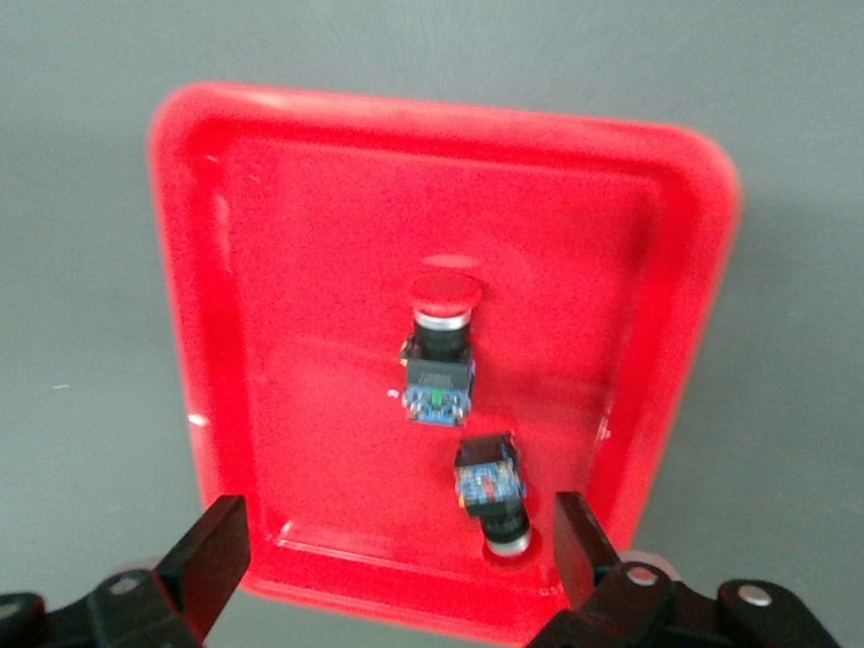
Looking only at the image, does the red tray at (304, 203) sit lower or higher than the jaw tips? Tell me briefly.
The red tray at (304, 203) is higher in the image.
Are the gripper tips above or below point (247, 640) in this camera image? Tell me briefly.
In the camera image, the gripper tips are above point (247, 640).
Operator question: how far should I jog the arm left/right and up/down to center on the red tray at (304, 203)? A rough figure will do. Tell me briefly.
59 mm to the left and 119 mm up, roughly.
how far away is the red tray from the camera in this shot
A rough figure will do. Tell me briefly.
I'd estimate 274 mm.
